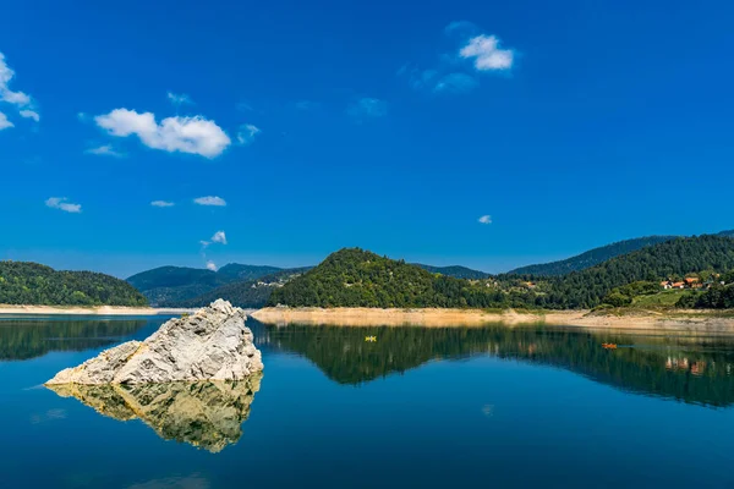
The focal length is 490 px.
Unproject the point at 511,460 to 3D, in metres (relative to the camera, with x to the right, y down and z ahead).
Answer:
(6.49, 9.66, 22.12)

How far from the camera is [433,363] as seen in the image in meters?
55.7

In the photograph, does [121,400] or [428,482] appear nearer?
[428,482]

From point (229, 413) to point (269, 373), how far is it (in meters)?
17.6

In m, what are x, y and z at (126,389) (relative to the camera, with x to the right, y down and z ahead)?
(-17.28, 10.42, 35.53)

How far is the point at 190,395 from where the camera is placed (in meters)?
34.1

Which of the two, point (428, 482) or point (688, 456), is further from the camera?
point (688, 456)

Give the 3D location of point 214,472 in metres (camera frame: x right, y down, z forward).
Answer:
(-6.16, 9.23, 20.00)

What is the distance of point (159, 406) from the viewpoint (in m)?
31.0

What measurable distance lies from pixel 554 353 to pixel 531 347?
938 centimetres

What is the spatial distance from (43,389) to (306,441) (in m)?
23.7

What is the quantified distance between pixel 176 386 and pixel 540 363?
39712 millimetres

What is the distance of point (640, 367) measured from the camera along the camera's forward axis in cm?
5222

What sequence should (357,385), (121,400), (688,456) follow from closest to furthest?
(688,456) < (121,400) < (357,385)

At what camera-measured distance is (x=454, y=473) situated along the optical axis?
2028 cm

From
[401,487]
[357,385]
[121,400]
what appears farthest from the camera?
[357,385]

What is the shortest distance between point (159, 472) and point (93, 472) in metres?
2.77

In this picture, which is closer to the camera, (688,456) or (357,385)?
(688,456)

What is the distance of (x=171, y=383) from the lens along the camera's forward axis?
37656mm

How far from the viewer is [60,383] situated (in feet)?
124

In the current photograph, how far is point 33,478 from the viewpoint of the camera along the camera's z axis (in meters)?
19.2

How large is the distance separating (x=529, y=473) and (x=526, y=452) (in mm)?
2944

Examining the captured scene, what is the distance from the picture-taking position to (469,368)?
52.3 metres
